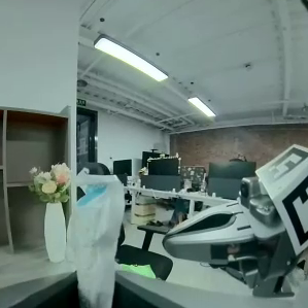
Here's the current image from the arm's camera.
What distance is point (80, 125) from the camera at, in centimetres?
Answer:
383.9 centimetres
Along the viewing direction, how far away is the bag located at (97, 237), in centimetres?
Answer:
6.4 centimetres
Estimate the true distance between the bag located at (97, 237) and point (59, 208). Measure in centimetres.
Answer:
44.4 centimetres
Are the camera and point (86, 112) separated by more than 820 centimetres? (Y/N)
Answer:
N
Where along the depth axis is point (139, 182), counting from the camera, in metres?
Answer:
3.100 metres
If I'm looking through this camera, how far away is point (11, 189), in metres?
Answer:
0.435 metres
